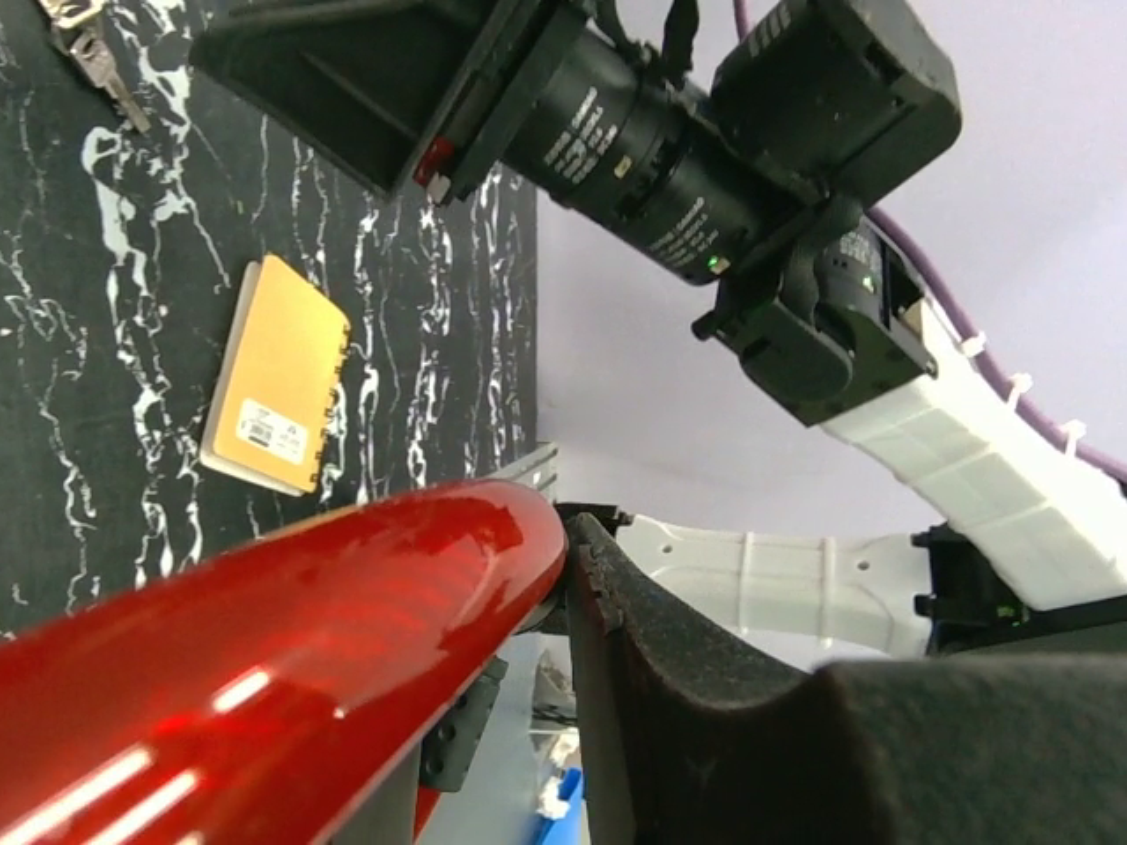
Sweeping your eyes right to left across the picture, which one do you see second, the key at (92, 53) or the yellow notebook?
Options: the key | the yellow notebook
the key
Which half of the frame is the better place to drop a tool that must not touch the yellow notebook, right or left?
Options: left | right
right
To move the key at (92, 53) closer to the middle of the picture, which way would it have to go, left or right?
Options: right | left
right
